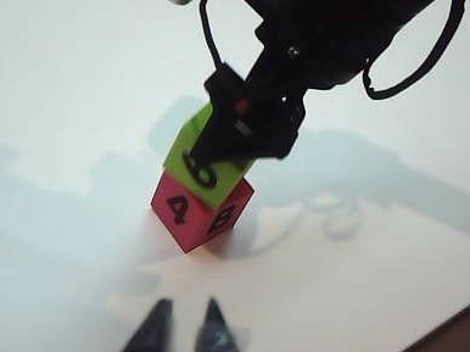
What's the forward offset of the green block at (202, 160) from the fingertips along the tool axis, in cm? Approx. 23.8 centimeters.
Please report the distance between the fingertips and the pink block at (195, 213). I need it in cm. The pink block at (195, 213) is 30.4 centimeters away.
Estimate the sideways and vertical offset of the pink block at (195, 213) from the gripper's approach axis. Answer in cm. The gripper should go 2.7 centimeters left and 18.3 centimeters down.
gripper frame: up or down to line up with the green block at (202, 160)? It's down in the gripper's frame.
